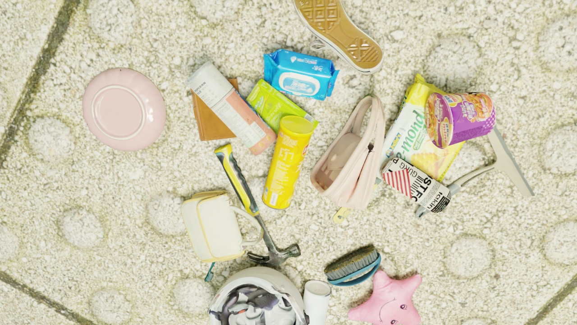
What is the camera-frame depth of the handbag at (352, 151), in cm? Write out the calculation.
Opposite edges: (380, 101), (318, 191)
True size across the line of sight ≈ 22.8 cm
Size in pixels = √((380 - 318)² + (191 - 101)²) = 109 px
Focal length ≈ 410 px
Distance = focal length · true size / size in pixels = 410 · 22.8 / 109 = 85.8 cm
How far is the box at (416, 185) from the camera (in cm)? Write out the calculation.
Opposite edges: (384, 165), (447, 205)
True size across the line of sight ≈ 15.7 cm
Size in pixels = √((447 - 384)² + (205 - 165)²) = 75 px
Distance = focal length · true size / size in pixels = 410 · 15.7 / 75 = 85.8 cm
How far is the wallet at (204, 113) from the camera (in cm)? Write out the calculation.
Opposite edges: (228, 78), (228, 138)
True size across the line of sight ≈ 13.3 cm
Size in pixels = 138 - 78 = 60 px
Distance = focal length · true size / size in pixels = 410 · 13.3 / 60 = 90.9 cm
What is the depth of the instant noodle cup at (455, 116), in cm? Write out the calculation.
Opposite edges: (424, 118), (495, 118)
True size across the line of sight ≈ 13.7 cm
Size in pixels = 495 - 424 = 71 px
Distance = focal length · true size / size in pixels = 410 · 13.7 / 71 = 79.1 cm
